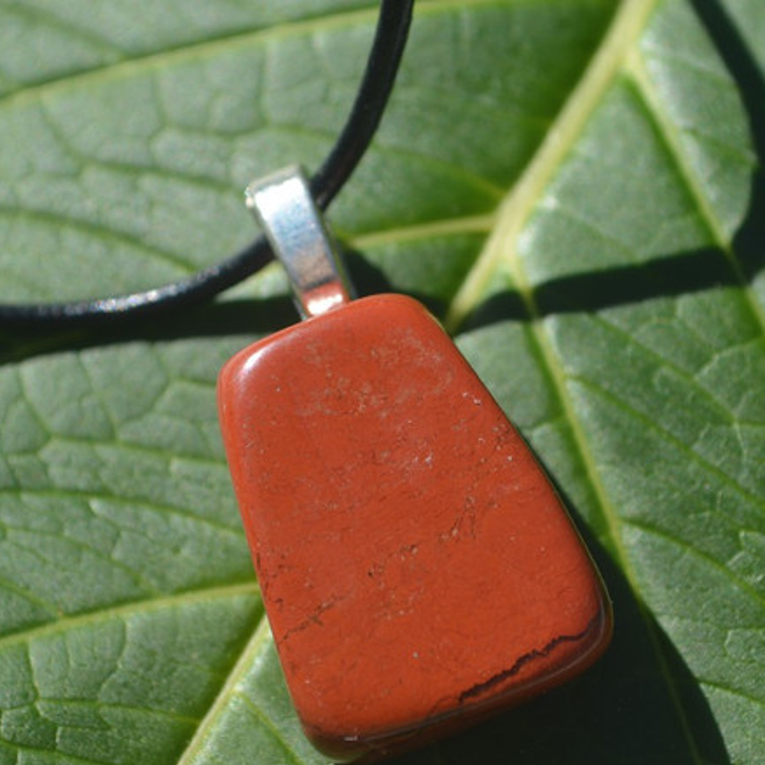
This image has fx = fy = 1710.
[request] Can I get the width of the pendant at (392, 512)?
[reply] 0.7 inches.
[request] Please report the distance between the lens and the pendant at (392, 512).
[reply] 4.2 inches.
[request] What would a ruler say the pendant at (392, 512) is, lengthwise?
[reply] 1.4 inches.
